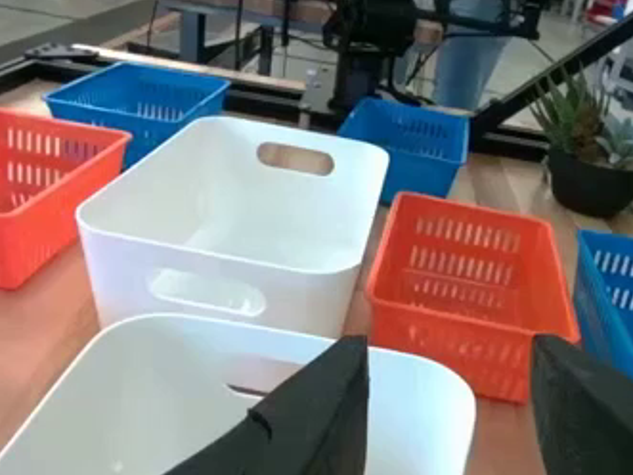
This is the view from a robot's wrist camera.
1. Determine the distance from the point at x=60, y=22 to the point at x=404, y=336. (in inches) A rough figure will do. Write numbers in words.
One hundred eighty inches
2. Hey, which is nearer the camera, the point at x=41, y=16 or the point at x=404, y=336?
The point at x=404, y=336
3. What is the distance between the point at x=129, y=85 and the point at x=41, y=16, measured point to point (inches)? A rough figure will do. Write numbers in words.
One hundred sixty-seven inches
